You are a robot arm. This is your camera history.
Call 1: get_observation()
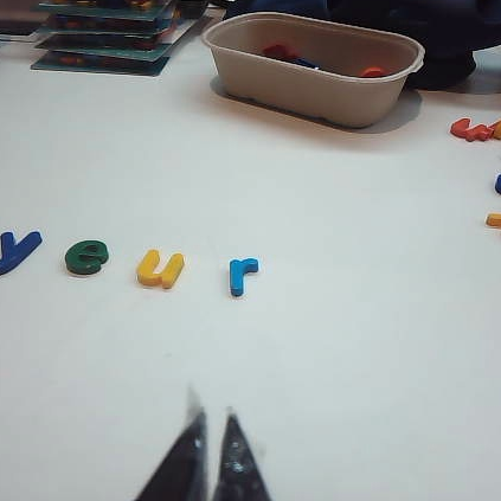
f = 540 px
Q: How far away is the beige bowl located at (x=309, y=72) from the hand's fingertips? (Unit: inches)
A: 14.0 inches
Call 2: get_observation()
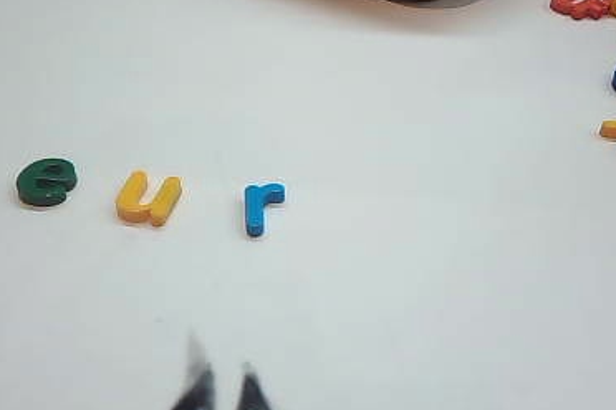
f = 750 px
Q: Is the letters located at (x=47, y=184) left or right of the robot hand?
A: Left
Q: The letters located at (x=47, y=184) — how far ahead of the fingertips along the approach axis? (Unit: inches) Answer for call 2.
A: 7.1 inches
